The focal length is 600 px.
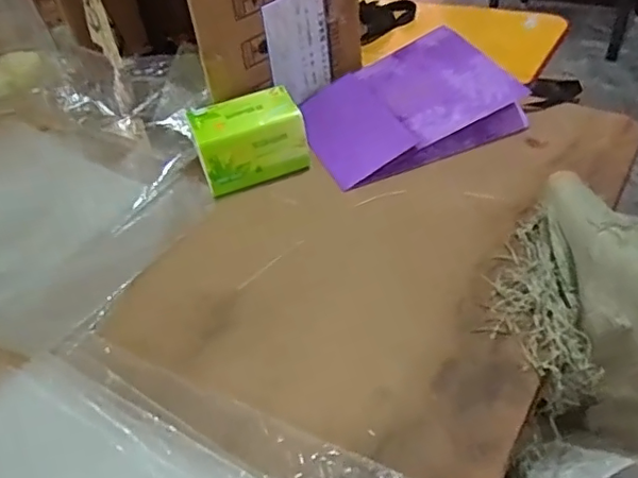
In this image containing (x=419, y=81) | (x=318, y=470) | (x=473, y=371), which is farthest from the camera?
(x=419, y=81)

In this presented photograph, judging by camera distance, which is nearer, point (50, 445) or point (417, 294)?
point (50, 445)

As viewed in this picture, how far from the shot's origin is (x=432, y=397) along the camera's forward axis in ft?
1.673

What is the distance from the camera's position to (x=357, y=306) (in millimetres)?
590

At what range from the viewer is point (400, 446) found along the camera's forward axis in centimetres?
48.5

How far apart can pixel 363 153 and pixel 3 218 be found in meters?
0.458

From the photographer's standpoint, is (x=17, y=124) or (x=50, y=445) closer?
(x=50, y=445)

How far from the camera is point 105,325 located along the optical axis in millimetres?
592

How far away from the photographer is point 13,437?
46.9 centimetres

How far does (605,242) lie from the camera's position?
0.524m

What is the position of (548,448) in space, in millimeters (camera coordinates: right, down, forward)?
(226, 207, 592)

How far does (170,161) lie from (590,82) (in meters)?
1.658

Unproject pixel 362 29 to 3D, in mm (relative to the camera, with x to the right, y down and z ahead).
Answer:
(63, -305, 874)

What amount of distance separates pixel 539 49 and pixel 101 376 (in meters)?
0.880

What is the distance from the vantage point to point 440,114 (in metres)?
0.747

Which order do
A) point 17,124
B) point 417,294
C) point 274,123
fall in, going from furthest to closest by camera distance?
point 17,124 > point 274,123 > point 417,294

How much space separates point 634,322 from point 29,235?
0.661m

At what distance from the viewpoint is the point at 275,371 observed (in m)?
0.551

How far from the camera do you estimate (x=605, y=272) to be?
51.9 centimetres

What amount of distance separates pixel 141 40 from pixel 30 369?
65.6 centimetres

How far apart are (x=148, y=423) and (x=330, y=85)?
0.548m

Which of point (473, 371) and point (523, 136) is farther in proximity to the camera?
point (523, 136)

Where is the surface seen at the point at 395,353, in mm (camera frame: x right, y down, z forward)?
(69, 103, 543)
